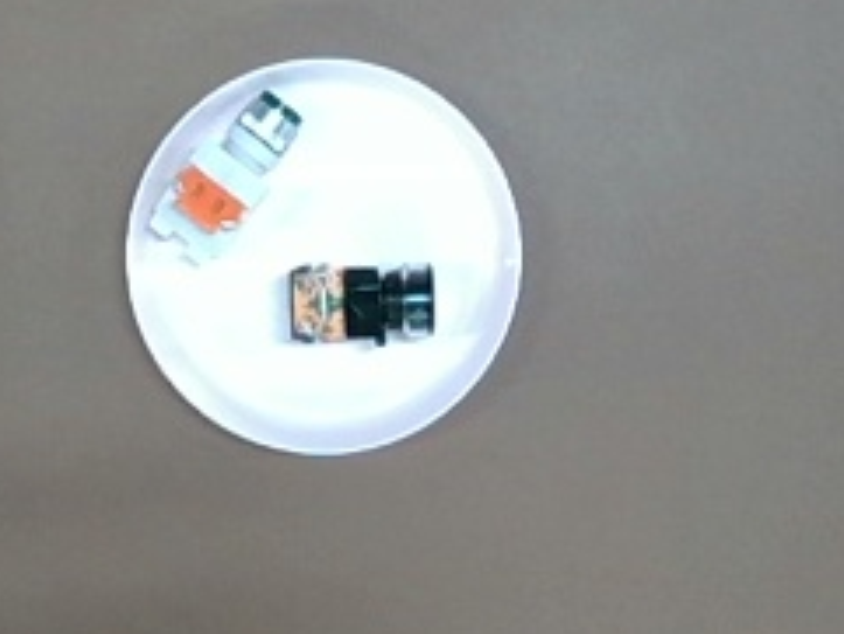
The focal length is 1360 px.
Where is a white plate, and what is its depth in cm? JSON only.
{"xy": [386, 180], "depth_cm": 64.1}
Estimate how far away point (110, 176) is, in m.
0.645
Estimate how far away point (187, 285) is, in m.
0.643
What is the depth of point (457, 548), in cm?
65.7
